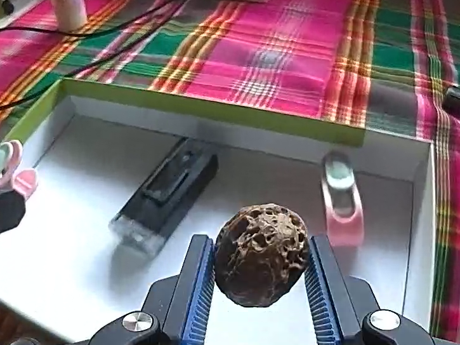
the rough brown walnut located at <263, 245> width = 2.7 cm
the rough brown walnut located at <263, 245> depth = 10.5 cm
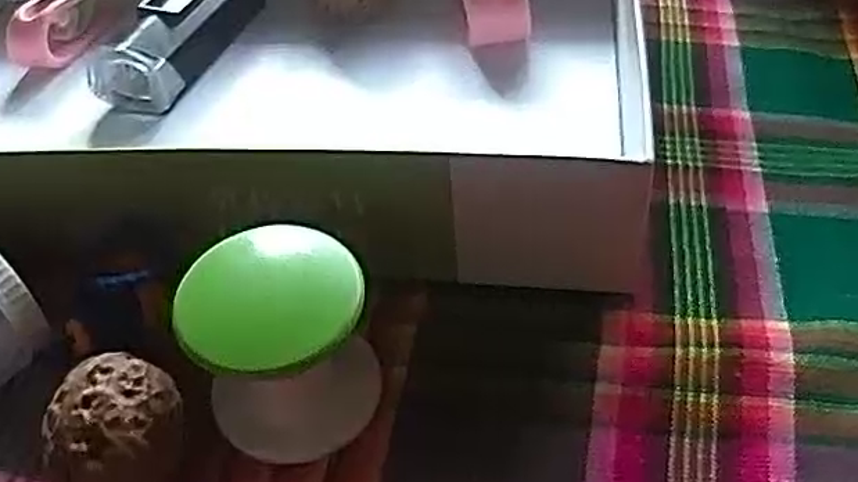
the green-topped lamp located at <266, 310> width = 2.7 cm
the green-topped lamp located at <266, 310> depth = 14.2 cm
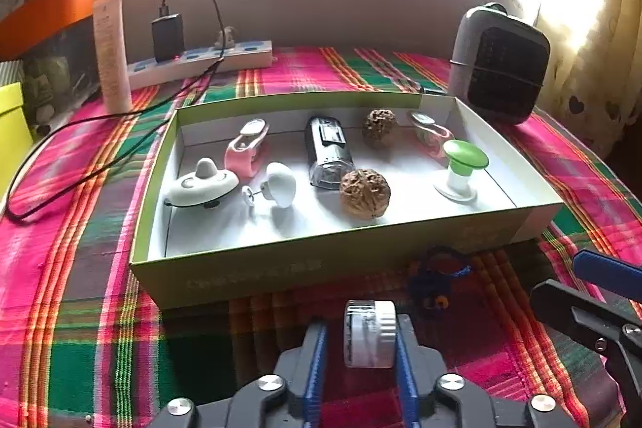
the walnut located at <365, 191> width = 2.7 cm
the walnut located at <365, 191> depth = 16.0 cm
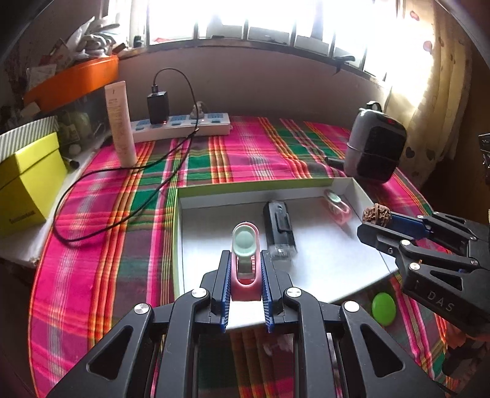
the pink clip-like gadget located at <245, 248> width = 1.7 cm
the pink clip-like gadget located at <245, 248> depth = 11.0 cm
